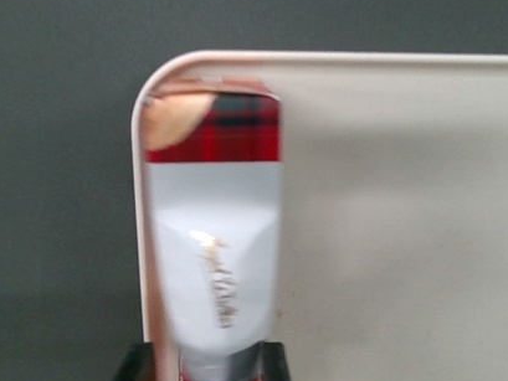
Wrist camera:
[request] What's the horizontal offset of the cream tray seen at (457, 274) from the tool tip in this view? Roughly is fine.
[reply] right 10 cm
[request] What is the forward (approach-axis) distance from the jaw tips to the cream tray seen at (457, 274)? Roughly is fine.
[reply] 4 cm
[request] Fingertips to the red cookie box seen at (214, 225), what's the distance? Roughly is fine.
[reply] 5 cm
